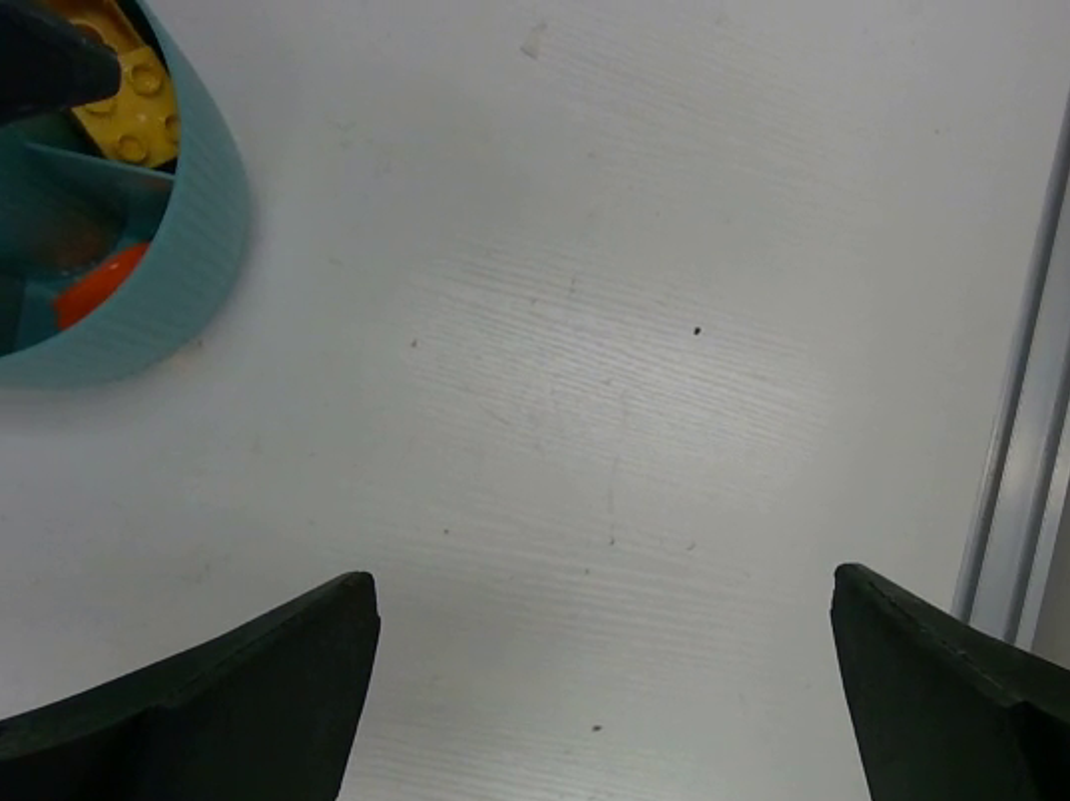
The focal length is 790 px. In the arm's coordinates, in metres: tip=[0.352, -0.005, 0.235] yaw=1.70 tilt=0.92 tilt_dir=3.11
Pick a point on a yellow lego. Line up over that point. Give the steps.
Yellow lego: pixel (134, 128)
Spot straight below the gripper: (533, 540)
Error right in the picture ≈ -0.132 m
Error up in the picture ≈ 0.139 m
Picture right, in the arm's axes = (cos(yaw), sin(yaw)) = (cos(1.70), sin(1.70)) = (-0.129, 0.992)
Picture up, in the arm's axes = (-sin(yaw), cos(yaw)) = (-0.992, -0.129)
Move = error right × picture right + error up × picture up = -0.132 × (-0.129, 0.992) + 0.139 × (-0.992, -0.129) = (-0.121, -0.149) m
Target = tip + move = (0.352, -0.005) + (-0.121, -0.149) = (0.231, -0.154) m
Length of the move = √((-0.121)² + (-0.149)²) = 0.192 m
Already lined up (within 0.02 m)? 0.192 ≥ 0.02, so no
